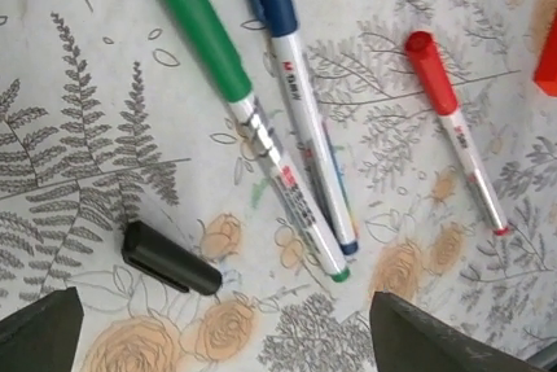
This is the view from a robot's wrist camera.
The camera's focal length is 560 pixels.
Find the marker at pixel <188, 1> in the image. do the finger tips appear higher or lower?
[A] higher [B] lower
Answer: [B]
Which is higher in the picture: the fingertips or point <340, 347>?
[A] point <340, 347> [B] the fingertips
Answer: [B]
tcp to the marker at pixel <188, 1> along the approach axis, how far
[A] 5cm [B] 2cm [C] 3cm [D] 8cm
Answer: [D]
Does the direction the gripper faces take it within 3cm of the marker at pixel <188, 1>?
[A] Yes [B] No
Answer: [B]
